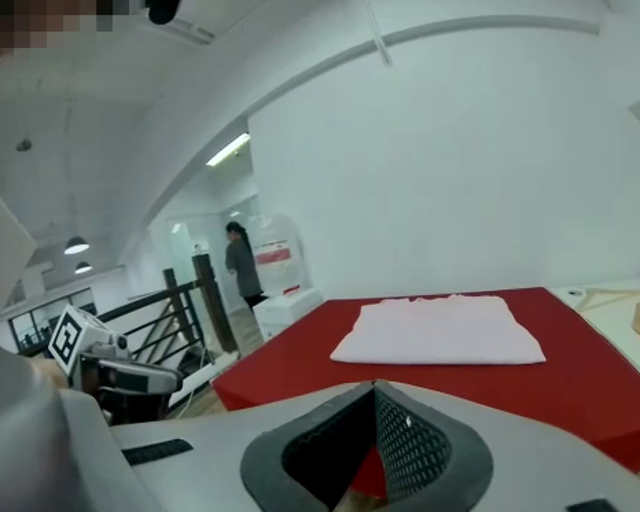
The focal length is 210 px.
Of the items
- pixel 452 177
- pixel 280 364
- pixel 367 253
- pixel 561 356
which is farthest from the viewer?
pixel 367 253

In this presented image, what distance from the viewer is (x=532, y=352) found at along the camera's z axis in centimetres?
28.9

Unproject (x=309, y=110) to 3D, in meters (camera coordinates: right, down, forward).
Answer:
(-0.095, -0.841, 1.118)

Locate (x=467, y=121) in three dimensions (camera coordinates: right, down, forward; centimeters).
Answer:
(60.2, -62.4, 68.9)

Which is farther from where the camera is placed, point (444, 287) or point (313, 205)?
point (313, 205)

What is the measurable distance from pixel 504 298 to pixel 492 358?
0.448 metres

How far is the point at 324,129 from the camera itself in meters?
1.083

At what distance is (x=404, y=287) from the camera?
0.971 metres

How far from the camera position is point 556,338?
0.293 m

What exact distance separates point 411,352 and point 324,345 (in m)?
0.315

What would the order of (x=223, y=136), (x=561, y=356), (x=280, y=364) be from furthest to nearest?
(x=223, y=136), (x=280, y=364), (x=561, y=356)

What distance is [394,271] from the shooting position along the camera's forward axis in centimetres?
98.7

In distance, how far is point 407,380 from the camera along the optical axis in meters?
0.393

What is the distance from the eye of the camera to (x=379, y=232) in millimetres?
1004

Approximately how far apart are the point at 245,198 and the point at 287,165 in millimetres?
2876

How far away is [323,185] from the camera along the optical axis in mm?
1141

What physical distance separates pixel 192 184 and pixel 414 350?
15.705 ft

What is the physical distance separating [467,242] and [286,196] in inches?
41.19

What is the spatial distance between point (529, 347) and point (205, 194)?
16.743 feet

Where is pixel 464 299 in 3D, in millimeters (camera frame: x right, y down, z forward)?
(574, 170, 683)

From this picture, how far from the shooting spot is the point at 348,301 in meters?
1.122

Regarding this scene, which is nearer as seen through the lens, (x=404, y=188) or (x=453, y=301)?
(x=453, y=301)

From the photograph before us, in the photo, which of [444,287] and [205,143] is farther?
[205,143]
